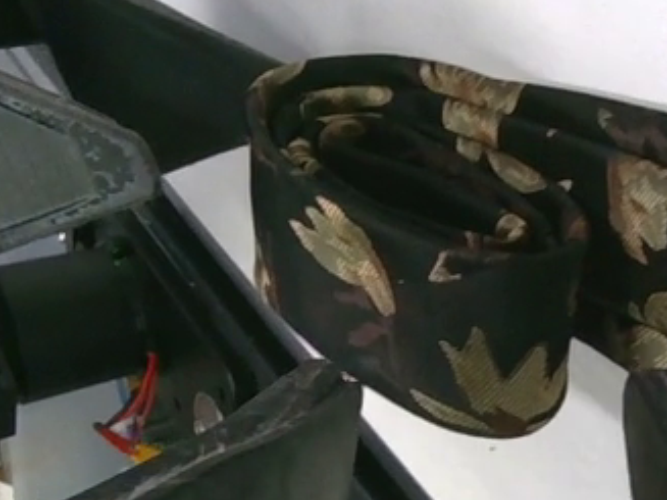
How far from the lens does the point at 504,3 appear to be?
0.201 meters

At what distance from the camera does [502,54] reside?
205 millimetres

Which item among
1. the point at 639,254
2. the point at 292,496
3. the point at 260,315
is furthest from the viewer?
the point at 260,315

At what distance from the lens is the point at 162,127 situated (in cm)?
27.9

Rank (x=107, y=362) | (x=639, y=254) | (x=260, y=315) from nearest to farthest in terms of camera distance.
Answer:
1. (x=639, y=254)
2. (x=260, y=315)
3. (x=107, y=362)

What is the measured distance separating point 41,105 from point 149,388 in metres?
0.255

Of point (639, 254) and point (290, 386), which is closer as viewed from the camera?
point (290, 386)

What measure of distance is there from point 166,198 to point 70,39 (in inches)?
5.42

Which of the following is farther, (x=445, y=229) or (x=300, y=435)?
(x=445, y=229)

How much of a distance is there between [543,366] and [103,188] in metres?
0.095

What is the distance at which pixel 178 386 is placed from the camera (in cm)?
41.5

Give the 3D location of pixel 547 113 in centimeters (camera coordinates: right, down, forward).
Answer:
(4.7, -3.0, 19.0)

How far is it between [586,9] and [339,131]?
0.064m

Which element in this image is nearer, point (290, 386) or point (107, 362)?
point (290, 386)

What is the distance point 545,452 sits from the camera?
21.7cm

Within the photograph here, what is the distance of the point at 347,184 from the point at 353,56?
0.159 ft

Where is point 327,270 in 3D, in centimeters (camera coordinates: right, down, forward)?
(0.0, 0.4, 18.1)

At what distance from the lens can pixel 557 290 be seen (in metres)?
0.156

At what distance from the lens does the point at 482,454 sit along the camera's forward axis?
0.241m

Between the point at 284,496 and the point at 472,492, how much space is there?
15.9 cm

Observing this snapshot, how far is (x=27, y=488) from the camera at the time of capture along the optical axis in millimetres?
810

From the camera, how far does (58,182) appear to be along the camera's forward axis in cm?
19.0

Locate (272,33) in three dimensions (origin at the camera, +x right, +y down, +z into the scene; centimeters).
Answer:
(-1.8, -7.1, 29.9)
